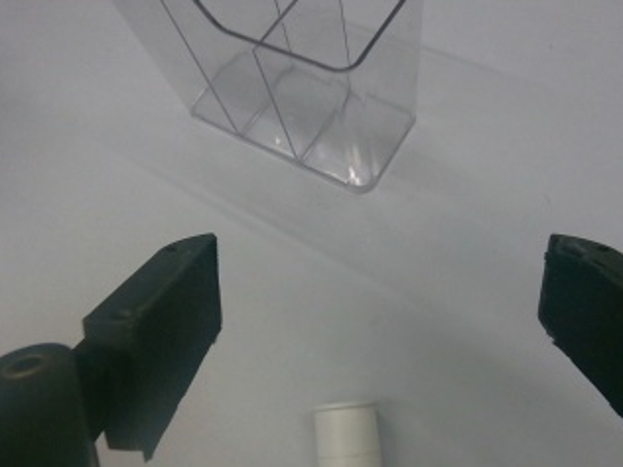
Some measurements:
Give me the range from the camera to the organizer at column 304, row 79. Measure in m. 0.154 m, roughly.
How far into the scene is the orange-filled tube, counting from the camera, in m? I can't answer that: there isn't an orange-filled tube in the photo.
